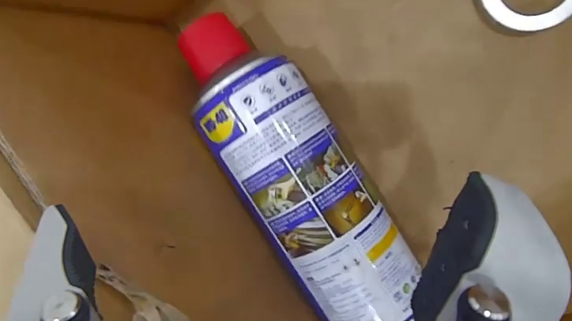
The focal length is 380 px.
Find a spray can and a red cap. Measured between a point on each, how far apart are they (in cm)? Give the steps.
Spray can: pixel (260, 118), depth: about 18.4 cm
Red cap: pixel (211, 40), depth: about 19.5 cm
Offset across the image: about 4.9 cm
Depth offset = 19.5 - 18.4 = 1.1 cm
Straight-line distance = sqrt(offset across the image^2 + depth offset^2) = sqrt(4.9^2 + 1.1^2) = 5.0 cm
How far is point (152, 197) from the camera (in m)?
0.169
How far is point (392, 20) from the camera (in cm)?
20.5
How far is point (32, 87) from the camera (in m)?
0.146
